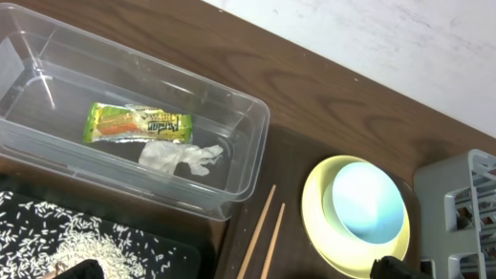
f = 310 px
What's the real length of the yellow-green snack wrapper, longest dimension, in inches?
approximately 5.2 in
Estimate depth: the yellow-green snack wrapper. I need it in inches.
approximately 16.1 in
